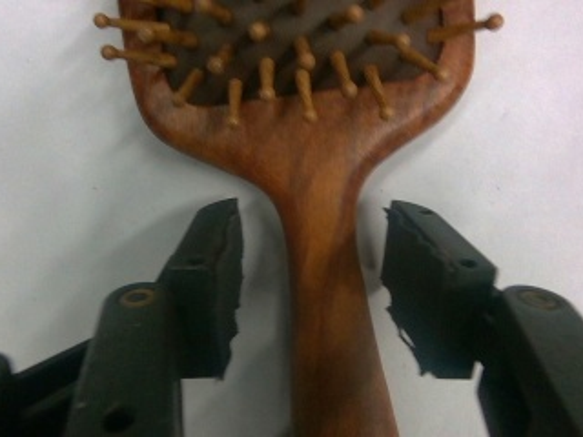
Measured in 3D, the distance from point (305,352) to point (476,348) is 4 cm.
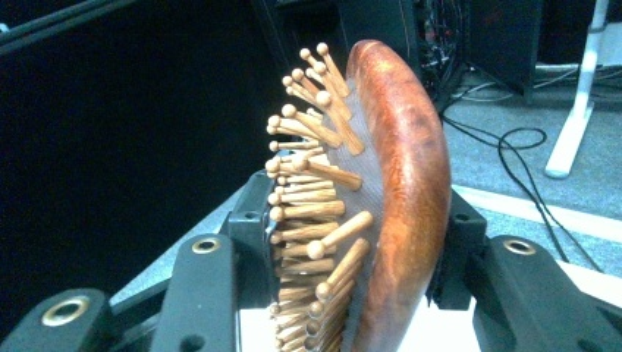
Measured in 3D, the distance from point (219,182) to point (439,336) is 106 cm.
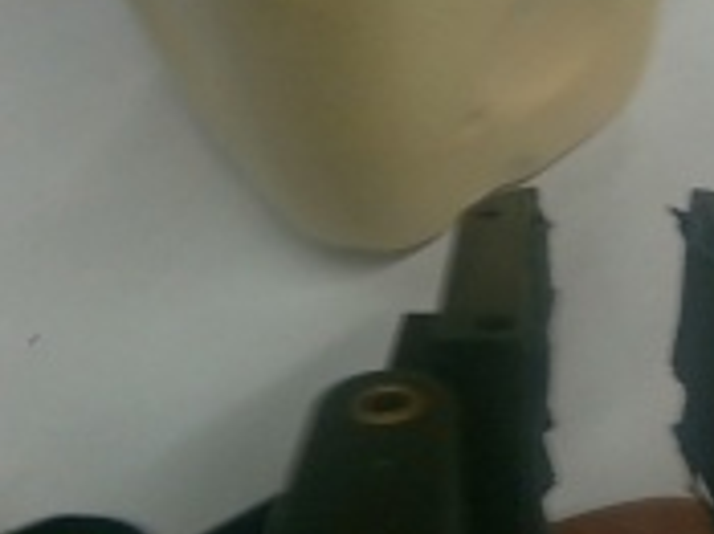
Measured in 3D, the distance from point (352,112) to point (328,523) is 7 cm.
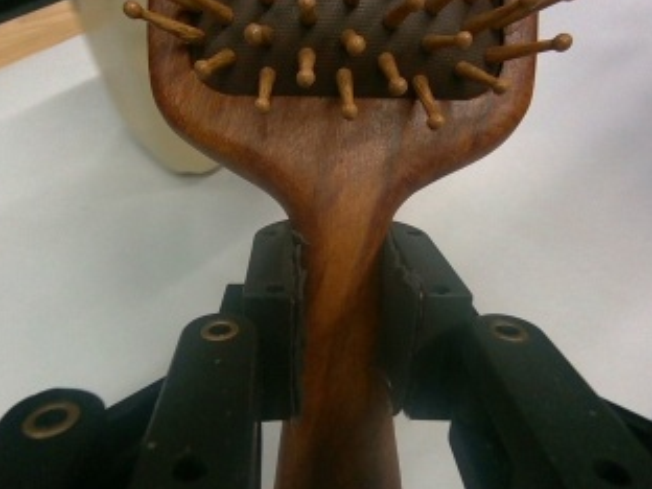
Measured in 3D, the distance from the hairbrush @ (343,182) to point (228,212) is 18 cm.
